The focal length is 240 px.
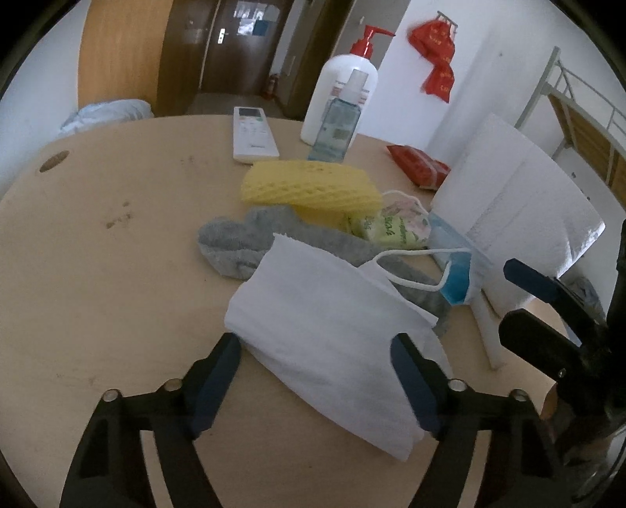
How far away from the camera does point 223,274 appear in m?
0.14

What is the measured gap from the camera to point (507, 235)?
6.91 inches

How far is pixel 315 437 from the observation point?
10.2 cm

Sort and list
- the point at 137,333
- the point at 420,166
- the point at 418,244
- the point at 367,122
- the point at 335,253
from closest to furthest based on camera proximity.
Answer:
1. the point at 137,333
2. the point at 335,253
3. the point at 418,244
4. the point at 420,166
5. the point at 367,122

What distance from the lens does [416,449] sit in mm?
107

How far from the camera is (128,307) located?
0.362 feet

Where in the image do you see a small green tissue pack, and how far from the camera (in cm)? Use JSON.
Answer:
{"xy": [387, 231], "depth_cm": 18.9}

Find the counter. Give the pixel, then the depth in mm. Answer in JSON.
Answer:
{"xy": [117, 274], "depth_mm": 119}

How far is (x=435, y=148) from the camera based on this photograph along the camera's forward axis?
1633 millimetres

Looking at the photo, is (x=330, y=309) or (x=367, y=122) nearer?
(x=330, y=309)

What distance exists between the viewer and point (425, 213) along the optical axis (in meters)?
0.22

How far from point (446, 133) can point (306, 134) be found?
6.193 feet

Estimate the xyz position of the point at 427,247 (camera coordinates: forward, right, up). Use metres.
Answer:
(0.219, 0.111, 0.023)

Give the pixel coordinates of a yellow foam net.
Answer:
(309, 188)

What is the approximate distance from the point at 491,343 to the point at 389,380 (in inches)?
5.27

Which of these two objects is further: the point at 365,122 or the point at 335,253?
the point at 365,122

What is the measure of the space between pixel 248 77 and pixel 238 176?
3.74 m

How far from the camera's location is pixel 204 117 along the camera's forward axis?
290mm

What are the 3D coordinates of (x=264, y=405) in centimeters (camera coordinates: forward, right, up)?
(10.6, -2.5, -6.7)

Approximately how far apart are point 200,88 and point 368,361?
13.108ft

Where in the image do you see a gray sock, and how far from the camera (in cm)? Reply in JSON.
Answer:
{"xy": [243, 242], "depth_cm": 14.8}
